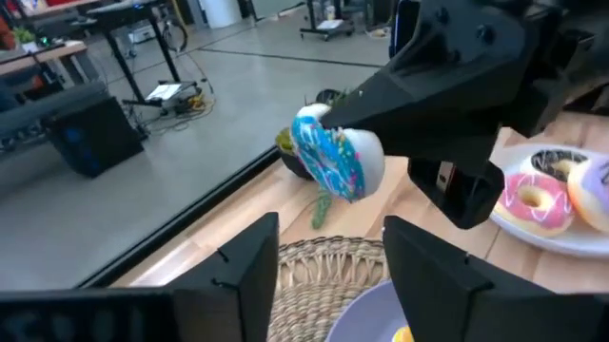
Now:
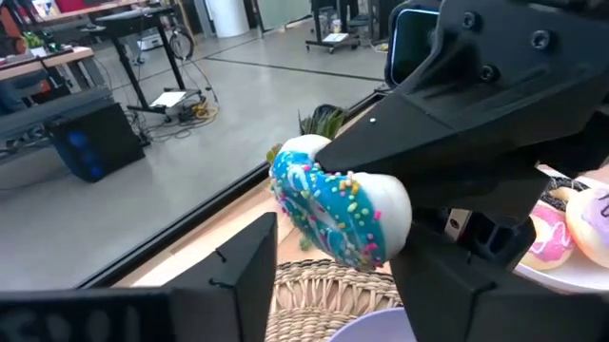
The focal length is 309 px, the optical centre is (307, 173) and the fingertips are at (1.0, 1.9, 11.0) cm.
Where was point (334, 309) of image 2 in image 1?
[349, 280]
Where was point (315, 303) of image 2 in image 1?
[331, 276]
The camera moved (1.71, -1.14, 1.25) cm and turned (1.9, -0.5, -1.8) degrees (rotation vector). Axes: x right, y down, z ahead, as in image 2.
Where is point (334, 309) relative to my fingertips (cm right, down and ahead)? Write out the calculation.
Same point in image 1: (349, 280)
Lens distortion: small
Without the rotation = (349, 280) rotated by (-1.9, 0.5, 1.8) degrees = (349, 293)
Shift in y = 293 − 309 = -16 px
Pixels from centre = 293 − 173 = 120 px
Depth = (focal length × move down − pixels from centre × move ahead) ÷ shift = (309 × (-1.14) − 120 × 1.25) ÷ (-16) = (-352.26 − 150) ÷ (-16) = -502.26 ÷ (-16) = 31.4 cm
Right of the camera = (x − centre x) × depth ÷ focal length = (334 − 307) × 31.4 ÷ 309 = 2.7 cm
Down from the camera = (y − centre y) × depth ÷ focal length = (309 − 173) × 31.4 ÷ 309 = 13.8 cm
From the fingertips = (right, down, depth) − fingertips = (2.7, 13.8, 31.4) − (1.0, 1.9, 11.0) = (1.7, 11.9, 20.4) cm
Would closing now pinch that exact spot? no
